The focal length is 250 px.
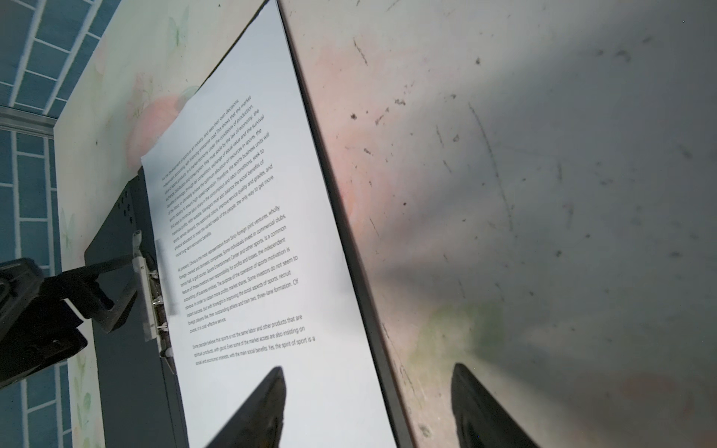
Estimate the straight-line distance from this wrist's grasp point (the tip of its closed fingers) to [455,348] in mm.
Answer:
42

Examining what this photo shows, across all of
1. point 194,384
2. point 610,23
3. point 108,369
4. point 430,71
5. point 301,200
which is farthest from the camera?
point 108,369

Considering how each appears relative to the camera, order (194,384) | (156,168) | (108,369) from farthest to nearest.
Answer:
(108,369)
(156,168)
(194,384)

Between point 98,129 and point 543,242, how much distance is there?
0.53m

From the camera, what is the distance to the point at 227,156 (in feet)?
0.62

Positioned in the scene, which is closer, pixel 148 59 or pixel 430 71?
pixel 430 71

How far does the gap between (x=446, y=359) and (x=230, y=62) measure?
0.23 meters

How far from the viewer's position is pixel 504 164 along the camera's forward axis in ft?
0.32

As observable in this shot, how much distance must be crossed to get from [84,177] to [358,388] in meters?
0.53

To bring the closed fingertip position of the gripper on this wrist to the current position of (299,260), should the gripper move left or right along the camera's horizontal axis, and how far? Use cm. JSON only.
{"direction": "left", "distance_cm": 3.8}

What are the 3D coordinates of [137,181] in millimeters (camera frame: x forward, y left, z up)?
(276, 251, 54)

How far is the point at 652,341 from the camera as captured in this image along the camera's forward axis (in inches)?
3.04

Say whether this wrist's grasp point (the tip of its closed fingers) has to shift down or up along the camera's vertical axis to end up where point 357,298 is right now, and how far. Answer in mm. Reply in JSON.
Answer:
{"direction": "up", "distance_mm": 18}

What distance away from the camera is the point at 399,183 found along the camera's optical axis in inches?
4.71

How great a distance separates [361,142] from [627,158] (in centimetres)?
10.2

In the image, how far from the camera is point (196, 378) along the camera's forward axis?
21.4 centimetres

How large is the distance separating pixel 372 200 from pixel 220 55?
0.18 meters

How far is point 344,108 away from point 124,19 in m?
0.36

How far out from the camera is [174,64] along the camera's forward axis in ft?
0.77

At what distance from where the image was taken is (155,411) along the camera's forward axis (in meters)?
0.26

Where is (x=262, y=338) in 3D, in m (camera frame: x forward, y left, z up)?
(0.171, 0.069, -0.067)

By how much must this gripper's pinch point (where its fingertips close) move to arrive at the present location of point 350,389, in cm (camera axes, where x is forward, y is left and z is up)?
(3.9, 0.7, -2.8)

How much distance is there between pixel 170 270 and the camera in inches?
9.25

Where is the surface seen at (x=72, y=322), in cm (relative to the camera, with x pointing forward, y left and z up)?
(20.9, 24.4, -6.9)

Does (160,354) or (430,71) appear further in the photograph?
(160,354)

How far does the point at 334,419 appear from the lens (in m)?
0.14

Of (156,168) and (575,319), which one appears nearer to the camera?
(575,319)
